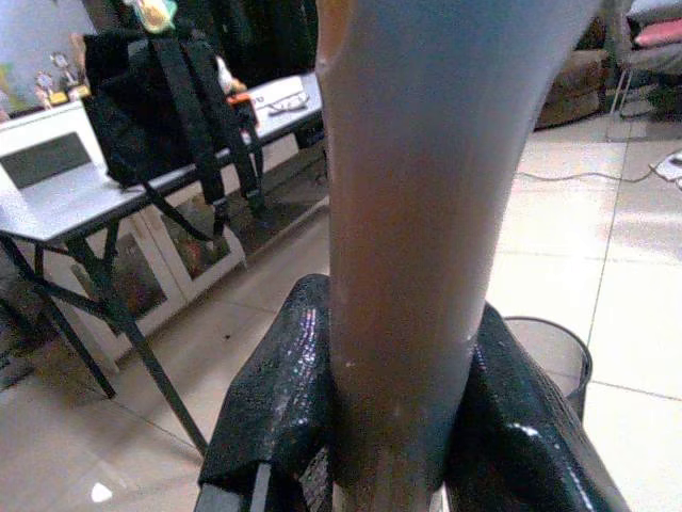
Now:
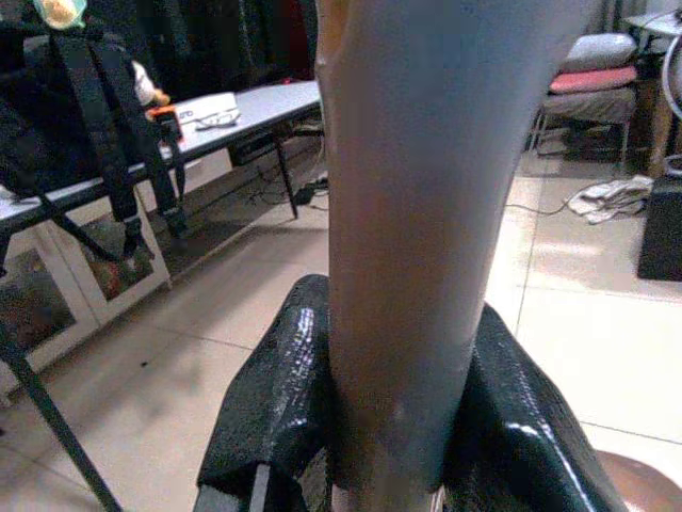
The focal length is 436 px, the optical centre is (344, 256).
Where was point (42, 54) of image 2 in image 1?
[143, 56]
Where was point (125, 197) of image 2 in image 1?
[213, 181]
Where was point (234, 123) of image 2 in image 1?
[304, 106]
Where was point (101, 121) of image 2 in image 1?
[192, 112]
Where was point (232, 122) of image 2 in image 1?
[302, 105]
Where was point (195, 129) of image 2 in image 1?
[268, 114]
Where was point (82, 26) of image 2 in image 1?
[173, 27]
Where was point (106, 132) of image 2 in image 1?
[196, 123]
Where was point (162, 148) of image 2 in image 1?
[243, 134]
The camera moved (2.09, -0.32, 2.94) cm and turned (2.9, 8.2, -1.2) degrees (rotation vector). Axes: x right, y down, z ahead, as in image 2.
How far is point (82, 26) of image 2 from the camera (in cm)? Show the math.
In image 1: (173, 27)
Lens distortion: small
With the camera's turn undone = (173, 27) rotated by (-2.9, -8.2, 1.2) degrees = (107, 36)
Parallax in x = 107 - 82 = 25 px
Pixels from centre = 107 - 344 = -237 px
Depth = (focal length · move right - pixels from centre · move ahead) / parallax = (436 · 2.09 - (-237) · 2.94) / 25 = (911.24 - (-696.78)) / 25 = 1608.02 / 25 = 64.3 cm
